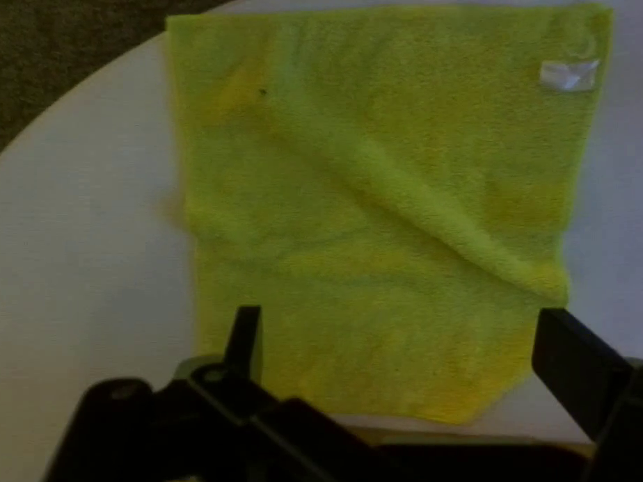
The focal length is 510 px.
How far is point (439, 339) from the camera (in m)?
0.447
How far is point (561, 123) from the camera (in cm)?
36.7
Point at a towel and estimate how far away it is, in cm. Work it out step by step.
Location: (383, 141)
Endpoints: (186, 215), (569, 213)
Apparent size = √((569 - 186)² + (215 - 213)²) = 383 px
Real size ≈ 31.0 cm
Depth = focal length · real size / apparent size = 510 · 31.0 / 383 = 41.3 cm
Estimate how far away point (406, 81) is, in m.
0.377
